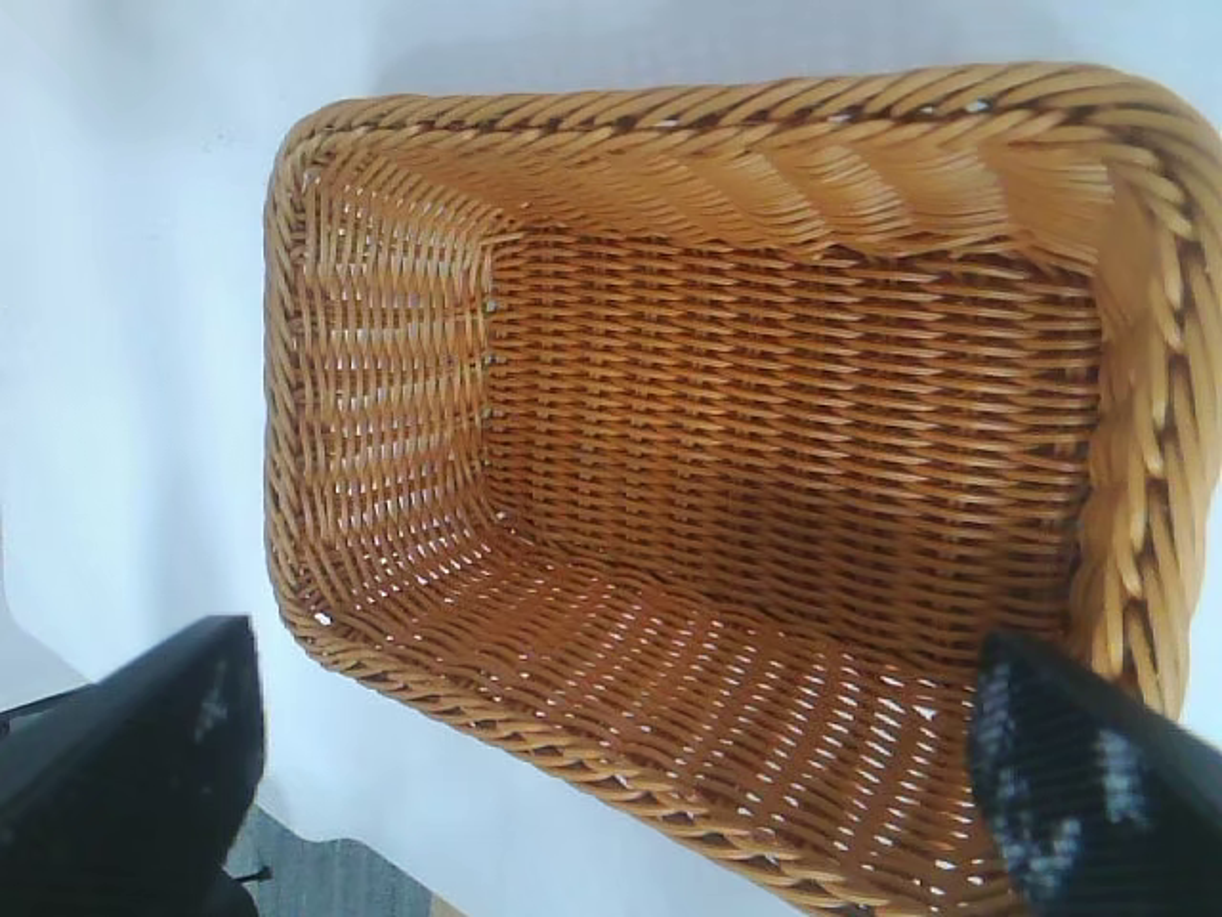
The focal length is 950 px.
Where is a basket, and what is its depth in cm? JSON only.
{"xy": [289, 383], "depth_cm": 33.6}
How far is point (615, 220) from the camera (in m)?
0.318
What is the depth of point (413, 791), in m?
0.481
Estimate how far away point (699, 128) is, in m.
0.225
